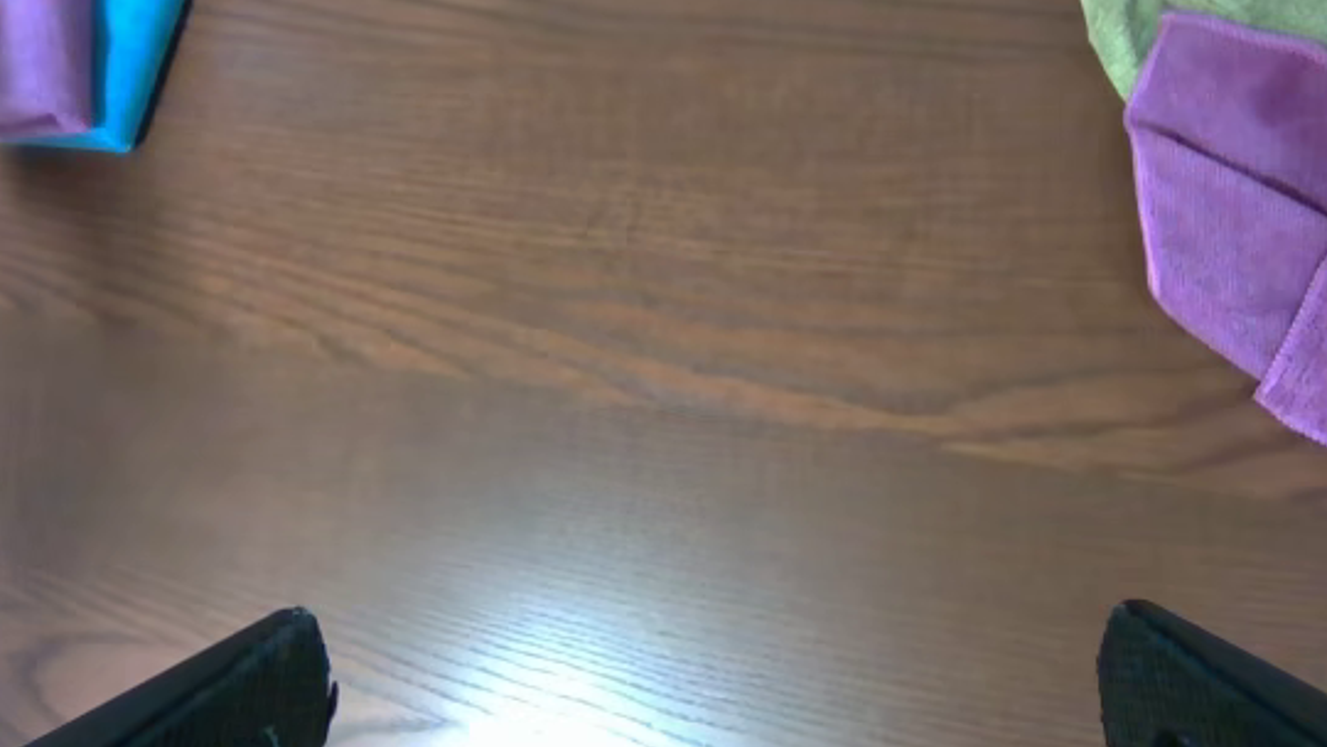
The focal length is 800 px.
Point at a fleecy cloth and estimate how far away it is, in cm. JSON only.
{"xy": [1286, 143], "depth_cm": 33.2}
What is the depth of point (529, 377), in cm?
42.4
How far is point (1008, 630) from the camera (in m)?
0.353
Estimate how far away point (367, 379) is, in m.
0.448
